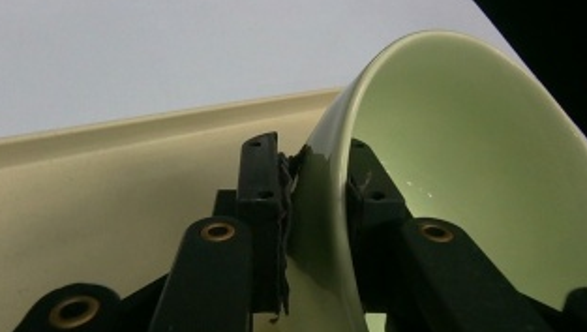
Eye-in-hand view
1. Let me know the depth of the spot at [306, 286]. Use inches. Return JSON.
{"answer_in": 3.6}
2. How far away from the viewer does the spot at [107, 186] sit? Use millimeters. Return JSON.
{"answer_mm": 172}
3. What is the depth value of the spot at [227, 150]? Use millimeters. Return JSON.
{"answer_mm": 214}
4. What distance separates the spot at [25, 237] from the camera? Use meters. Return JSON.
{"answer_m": 0.148}
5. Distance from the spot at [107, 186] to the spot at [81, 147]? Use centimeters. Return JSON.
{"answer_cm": 2.1}
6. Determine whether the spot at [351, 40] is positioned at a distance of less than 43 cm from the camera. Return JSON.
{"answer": true}
